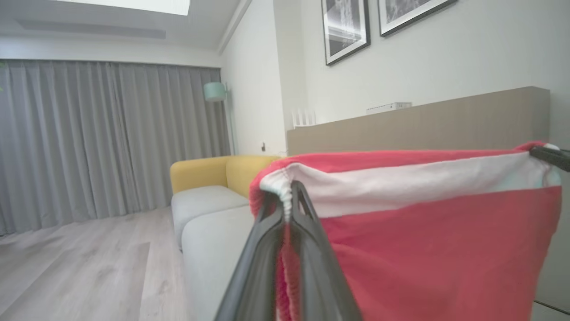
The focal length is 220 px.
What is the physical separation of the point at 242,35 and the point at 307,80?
1149mm

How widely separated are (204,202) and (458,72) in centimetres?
182.0

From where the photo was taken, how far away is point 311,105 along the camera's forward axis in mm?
2012

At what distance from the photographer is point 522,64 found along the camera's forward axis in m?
0.788

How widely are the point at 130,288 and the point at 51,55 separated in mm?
3104

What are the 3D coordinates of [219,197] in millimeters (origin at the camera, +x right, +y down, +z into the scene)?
(-594, 240, 1952)

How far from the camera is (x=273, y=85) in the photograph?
2.023 metres

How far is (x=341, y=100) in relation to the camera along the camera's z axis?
5.494 ft

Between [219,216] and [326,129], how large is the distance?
88.4 cm

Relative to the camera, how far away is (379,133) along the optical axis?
3.596ft

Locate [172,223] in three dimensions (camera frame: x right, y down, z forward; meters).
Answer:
(-1.271, 0.594, 2.418)

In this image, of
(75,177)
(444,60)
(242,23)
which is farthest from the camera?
(75,177)

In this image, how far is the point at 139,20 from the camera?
101.59 inches

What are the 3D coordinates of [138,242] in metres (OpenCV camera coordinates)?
(-1.343, 0.658, 1.946)

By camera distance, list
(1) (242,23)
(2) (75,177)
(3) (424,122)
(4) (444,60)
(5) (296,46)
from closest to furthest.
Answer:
(3) (424,122) < (4) (444,60) < (5) (296,46) < (1) (242,23) < (2) (75,177)

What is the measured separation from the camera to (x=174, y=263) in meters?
1.529

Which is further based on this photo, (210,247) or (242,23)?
(242,23)

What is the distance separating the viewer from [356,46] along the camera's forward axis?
1.448m

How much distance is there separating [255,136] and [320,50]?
1.174 meters

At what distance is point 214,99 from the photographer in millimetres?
3078

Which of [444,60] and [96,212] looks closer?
[444,60]

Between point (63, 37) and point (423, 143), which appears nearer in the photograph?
point (423, 143)

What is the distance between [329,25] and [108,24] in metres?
2.788
